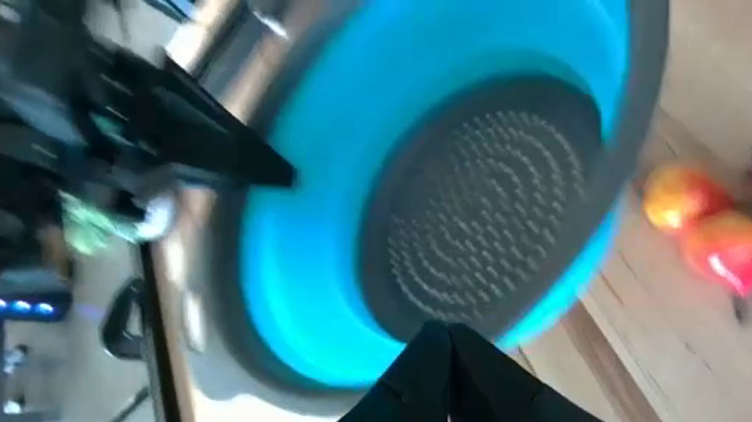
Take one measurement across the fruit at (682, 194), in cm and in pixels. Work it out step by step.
Actual span ~ 3.0 cm
Edges: (668, 165), (695, 221)
Span in pixels = sqrt((695 - 668)**2 + (221 - 165)**2) = 62 px
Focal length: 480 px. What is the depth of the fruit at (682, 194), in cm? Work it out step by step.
Distance from the camera = focal length * actual span / span in pixels = 480 * 3.0 / 62 = 23.2 cm
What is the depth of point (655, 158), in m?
0.258
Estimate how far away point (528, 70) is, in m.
0.204
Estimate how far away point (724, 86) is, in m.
0.242
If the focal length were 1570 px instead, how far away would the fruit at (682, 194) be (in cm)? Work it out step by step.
Distance from the camera = focal length * actual span / span in pixels = 1570 * 3.0 / 62 = 76.0 cm
